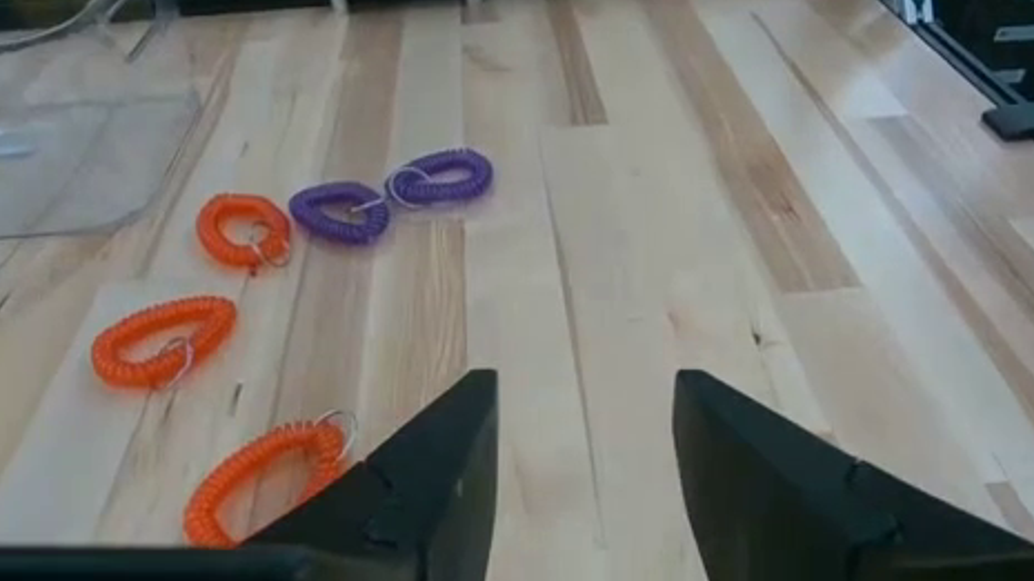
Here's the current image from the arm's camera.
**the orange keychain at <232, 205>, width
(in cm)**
4.9 cm

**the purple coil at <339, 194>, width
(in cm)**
5.0 cm

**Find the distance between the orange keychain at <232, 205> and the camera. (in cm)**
38.3 cm

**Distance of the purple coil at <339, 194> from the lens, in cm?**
38.8 cm

